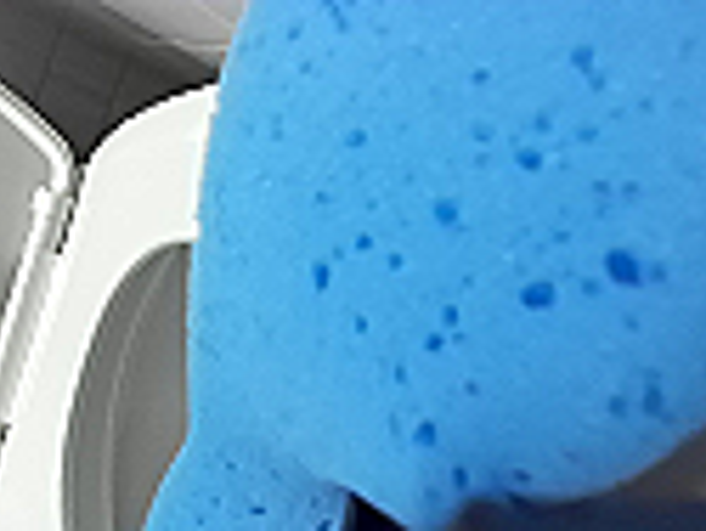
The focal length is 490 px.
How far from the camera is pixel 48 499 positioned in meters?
0.306

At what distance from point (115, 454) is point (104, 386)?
0.059 metres

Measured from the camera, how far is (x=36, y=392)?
1.075ft

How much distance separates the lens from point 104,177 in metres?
0.323

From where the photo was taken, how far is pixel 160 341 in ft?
1.218

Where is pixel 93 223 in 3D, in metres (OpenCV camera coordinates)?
(-0.175, -0.029, 0.323)

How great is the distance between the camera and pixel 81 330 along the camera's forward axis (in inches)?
12.36

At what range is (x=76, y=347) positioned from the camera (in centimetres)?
31.4

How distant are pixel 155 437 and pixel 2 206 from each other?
0.681 feet

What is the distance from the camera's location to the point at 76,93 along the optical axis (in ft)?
1.970

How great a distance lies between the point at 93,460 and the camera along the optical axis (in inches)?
13.12

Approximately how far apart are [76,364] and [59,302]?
1.96 inches

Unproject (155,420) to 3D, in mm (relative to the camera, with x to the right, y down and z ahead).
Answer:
(-157, 124, 383)

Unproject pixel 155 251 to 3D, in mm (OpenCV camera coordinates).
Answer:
(-118, -8, 289)

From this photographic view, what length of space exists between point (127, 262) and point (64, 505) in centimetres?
16.3

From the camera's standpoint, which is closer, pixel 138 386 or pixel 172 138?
pixel 172 138

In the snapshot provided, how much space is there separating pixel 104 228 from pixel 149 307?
6.6 cm

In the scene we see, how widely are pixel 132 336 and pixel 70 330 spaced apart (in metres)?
0.043

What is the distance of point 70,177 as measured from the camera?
35.3cm
